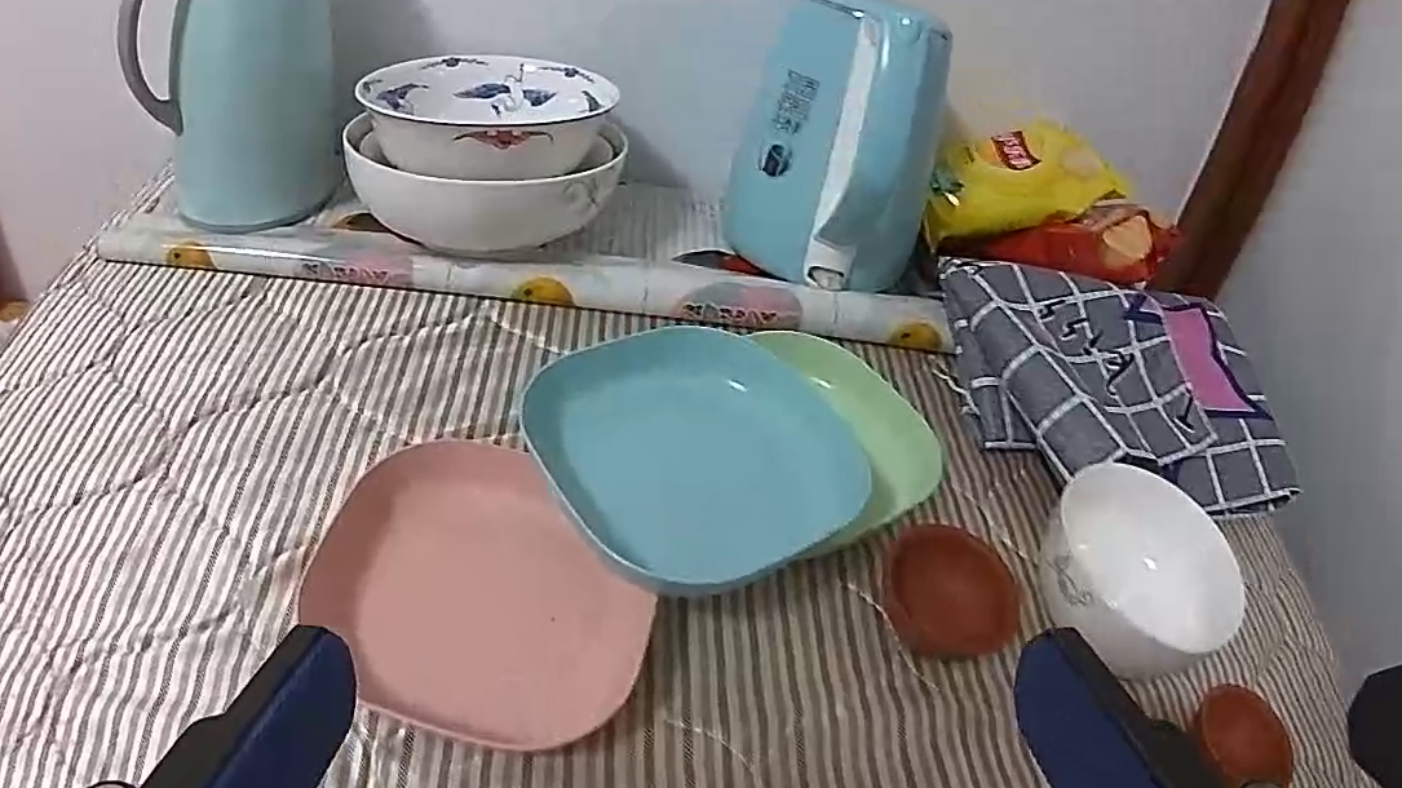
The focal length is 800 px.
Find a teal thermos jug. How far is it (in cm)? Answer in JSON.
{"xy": [250, 66], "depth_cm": 42.6}
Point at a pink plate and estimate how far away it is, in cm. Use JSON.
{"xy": [476, 596], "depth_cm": 32.8}
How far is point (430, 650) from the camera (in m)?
0.306
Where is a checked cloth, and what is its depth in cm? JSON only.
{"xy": [1115, 376], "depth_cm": 48.6}
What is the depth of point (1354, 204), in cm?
49.7
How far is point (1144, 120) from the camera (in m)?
0.625
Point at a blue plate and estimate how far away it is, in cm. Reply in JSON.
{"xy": [695, 473], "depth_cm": 36.1}
